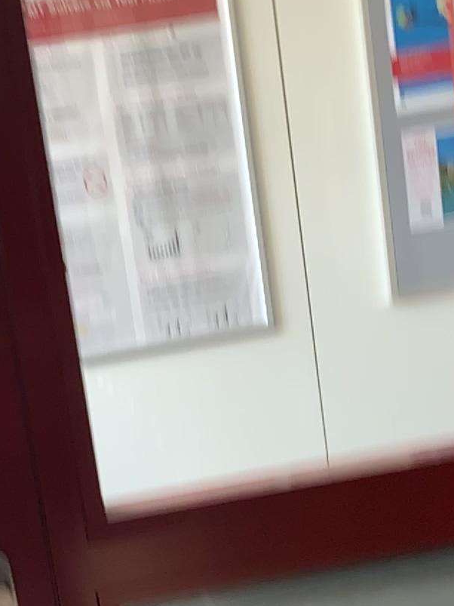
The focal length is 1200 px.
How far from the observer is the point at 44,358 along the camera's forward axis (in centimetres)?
108

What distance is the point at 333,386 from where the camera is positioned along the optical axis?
13.0 ft

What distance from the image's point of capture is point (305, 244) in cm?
392

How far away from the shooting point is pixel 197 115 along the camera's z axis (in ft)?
12.5

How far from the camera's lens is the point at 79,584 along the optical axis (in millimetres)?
1112

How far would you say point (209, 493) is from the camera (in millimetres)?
1148

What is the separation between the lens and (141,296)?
3819mm

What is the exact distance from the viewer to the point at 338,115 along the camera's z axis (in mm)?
3914
